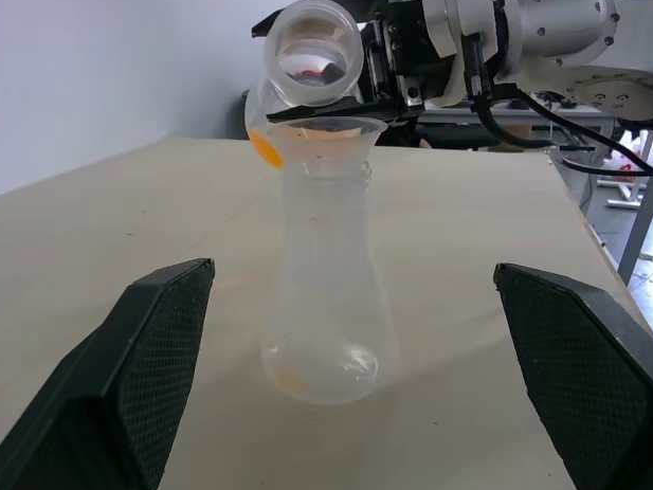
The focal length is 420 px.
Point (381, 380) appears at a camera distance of 271 mm.
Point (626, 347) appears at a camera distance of 62 mm.
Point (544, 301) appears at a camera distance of 81 mm.
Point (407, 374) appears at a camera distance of 275 mm.
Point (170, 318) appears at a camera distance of 74 mm.
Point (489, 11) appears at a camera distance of 217 mm.
